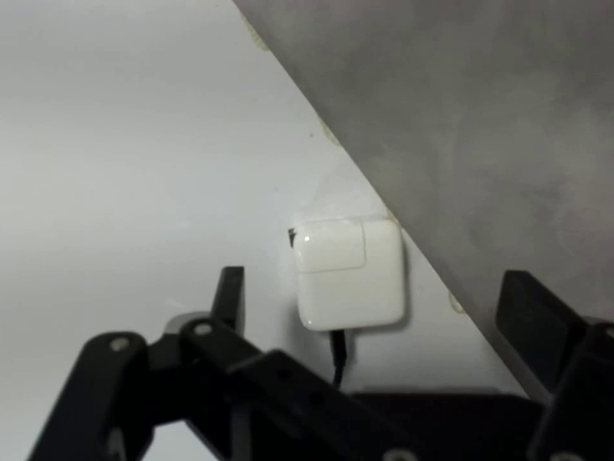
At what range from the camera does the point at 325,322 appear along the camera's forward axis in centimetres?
22.2

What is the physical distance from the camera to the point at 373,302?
0.748 ft

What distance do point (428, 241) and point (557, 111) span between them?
0.09 metres

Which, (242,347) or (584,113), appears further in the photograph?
(584,113)

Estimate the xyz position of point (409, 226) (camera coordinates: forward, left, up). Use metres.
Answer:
(0.229, -0.049, 0.002)

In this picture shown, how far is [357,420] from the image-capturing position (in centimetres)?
7.7

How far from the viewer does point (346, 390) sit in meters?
0.23

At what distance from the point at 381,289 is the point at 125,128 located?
14.0 centimetres

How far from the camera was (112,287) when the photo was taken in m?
0.21

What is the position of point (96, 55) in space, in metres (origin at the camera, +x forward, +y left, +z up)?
(0.201, 0.092, 0.076)

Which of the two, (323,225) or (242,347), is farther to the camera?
(323,225)

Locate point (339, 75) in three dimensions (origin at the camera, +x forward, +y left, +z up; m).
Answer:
(0.217, -0.015, 0.071)

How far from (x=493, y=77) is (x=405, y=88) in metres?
0.04

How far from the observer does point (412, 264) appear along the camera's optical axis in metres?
0.23

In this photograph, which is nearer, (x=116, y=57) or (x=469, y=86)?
(x=116, y=57)

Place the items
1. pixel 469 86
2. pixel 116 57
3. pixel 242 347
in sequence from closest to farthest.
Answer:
pixel 242 347 → pixel 116 57 → pixel 469 86

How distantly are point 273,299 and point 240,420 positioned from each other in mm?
128

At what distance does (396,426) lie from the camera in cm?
7.8

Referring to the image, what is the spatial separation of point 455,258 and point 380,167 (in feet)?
0.19

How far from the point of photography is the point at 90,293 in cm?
21.4

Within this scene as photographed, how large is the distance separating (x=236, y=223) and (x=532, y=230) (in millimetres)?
145

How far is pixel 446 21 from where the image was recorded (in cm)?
21.8

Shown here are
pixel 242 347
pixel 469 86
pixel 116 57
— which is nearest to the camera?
pixel 242 347
